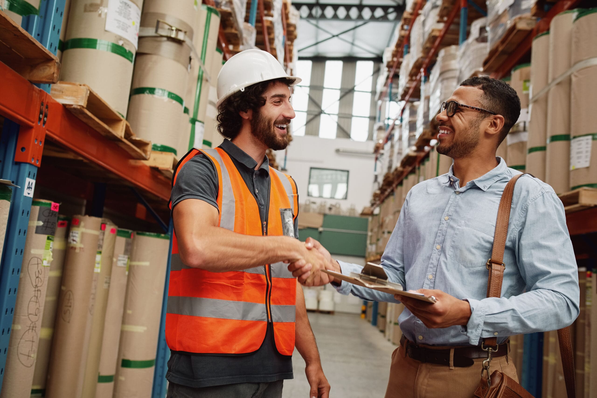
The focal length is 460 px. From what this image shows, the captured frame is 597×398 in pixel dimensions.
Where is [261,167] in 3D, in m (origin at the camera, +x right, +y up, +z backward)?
(-0.16, 0.14, -1.98)

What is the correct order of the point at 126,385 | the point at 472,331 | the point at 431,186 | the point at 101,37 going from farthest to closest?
the point at 126,385
the point at 101,37
the point at 431,186
the point at 472,331

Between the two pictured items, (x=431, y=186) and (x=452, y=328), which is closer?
(x=452, y=328)

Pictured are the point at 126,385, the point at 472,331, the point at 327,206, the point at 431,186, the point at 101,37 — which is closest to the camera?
the point at 472,331

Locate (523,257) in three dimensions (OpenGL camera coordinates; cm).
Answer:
(77, -20, -158)

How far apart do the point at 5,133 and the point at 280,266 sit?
1372mm

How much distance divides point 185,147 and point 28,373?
2.24m

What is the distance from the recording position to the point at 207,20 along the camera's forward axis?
14.5 feet

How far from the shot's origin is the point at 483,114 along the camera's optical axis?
1.90 metres

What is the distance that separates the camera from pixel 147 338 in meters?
3.63

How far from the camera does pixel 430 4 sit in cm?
738

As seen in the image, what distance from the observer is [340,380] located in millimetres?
5781

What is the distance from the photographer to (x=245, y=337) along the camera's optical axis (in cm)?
163

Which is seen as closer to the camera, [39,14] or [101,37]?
[39,14]

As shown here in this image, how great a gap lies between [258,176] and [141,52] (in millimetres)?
2093

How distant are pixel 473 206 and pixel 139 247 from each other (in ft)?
8.82

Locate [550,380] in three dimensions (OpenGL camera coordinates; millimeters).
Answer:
(2018, -1451, -3674)

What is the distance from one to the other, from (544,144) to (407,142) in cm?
477

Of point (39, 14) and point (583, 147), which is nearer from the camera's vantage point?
point (39, 14)

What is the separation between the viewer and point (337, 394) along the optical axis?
517 cm

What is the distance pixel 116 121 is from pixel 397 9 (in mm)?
17804

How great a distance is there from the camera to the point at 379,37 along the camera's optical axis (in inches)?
780

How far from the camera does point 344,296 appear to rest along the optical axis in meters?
17.0
